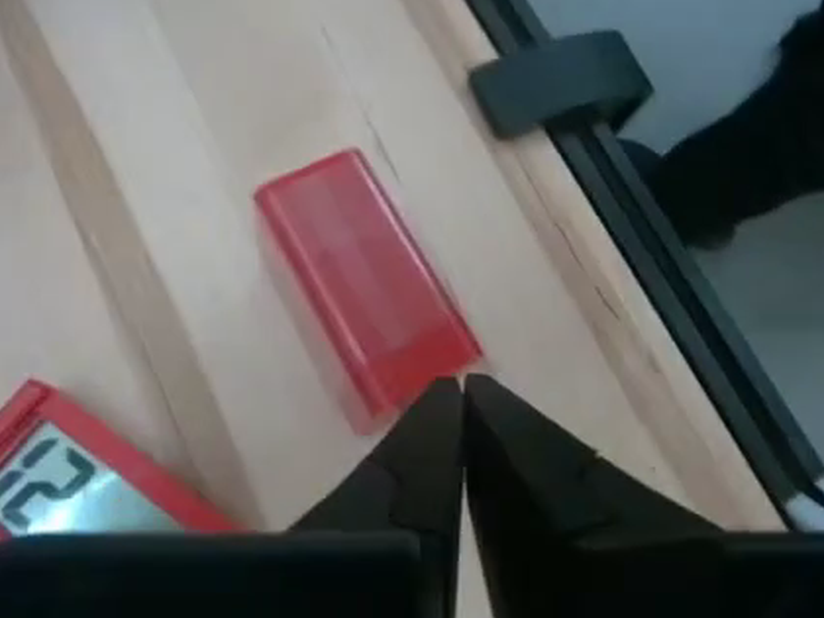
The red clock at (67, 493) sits 4 inches from the gripper's fingertips.
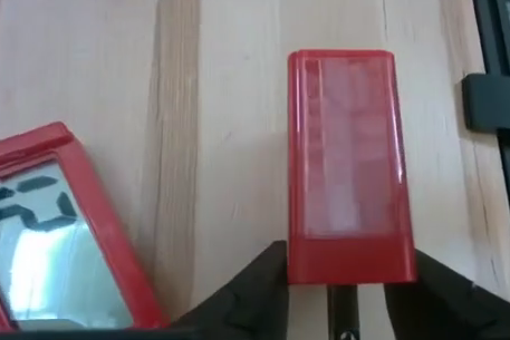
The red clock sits 3 inches from the gripper's fingertips.
